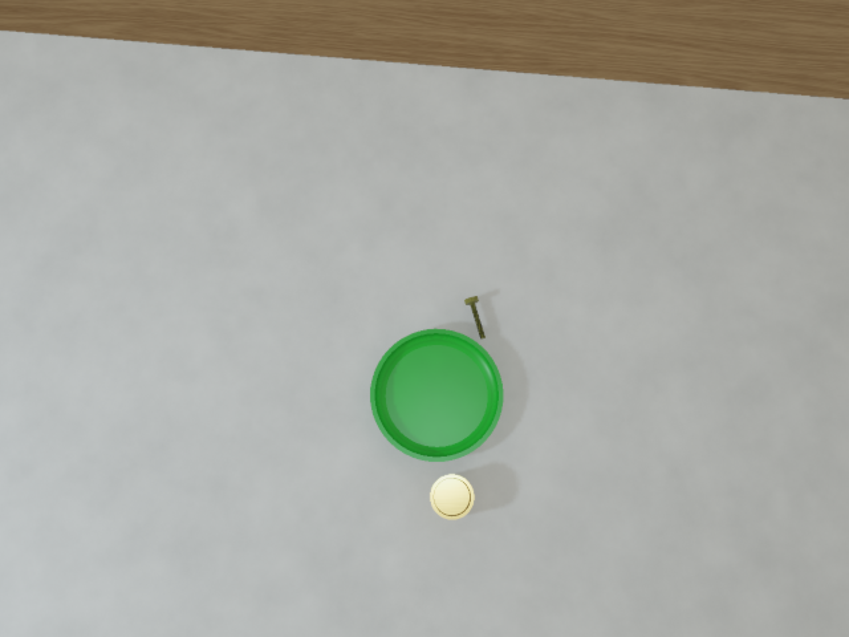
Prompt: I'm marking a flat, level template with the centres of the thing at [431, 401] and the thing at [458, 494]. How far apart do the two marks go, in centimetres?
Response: approximately 10.0 centimeters

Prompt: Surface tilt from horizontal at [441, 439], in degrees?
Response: approximately 1 degree

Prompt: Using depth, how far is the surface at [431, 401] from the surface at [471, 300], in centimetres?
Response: approximately 11.0 centimeters

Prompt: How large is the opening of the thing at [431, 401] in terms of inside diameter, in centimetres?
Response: approximately 12.3 centimeters

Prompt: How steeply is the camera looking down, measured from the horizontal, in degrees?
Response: approximately 77 degrees

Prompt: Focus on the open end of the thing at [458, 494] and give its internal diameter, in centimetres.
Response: approximately 3.6 centimeters

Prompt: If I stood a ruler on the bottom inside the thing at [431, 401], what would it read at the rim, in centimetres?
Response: approximately 1.0 centimeters

